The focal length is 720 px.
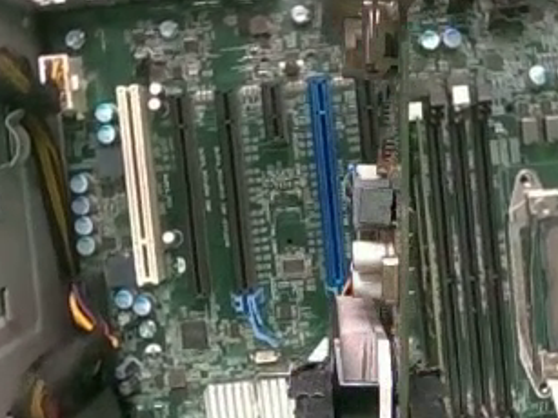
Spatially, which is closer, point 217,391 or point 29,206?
point 29,206

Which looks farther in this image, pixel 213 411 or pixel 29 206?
pixel 213 411

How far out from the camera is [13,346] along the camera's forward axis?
27.8 cm

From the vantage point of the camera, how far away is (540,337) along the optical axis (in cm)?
31.4

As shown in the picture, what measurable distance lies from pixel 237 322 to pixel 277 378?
0.031 m

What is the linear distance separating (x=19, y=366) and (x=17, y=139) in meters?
0.086

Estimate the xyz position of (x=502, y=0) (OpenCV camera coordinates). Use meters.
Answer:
(0.099, -0.092, 0.307)

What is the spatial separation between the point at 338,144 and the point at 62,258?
0.132m

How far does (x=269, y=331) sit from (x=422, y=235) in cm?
8.0

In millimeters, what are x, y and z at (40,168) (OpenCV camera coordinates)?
(-100, -18, 310)

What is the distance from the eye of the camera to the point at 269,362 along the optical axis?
32.3cm

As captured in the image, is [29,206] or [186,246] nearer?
[29,206]

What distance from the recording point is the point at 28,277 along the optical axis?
29.6 centimetres

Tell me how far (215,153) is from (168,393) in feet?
0.360

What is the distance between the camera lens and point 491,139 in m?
0.312

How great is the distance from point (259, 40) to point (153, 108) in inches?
2.16

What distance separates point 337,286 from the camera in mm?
312

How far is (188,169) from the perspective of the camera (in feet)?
1.046

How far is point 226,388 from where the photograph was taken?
32.5 centimetres

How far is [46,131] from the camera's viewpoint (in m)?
0.303

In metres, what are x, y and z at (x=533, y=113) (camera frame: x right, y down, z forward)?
(0.113, -0.042, 0.309)
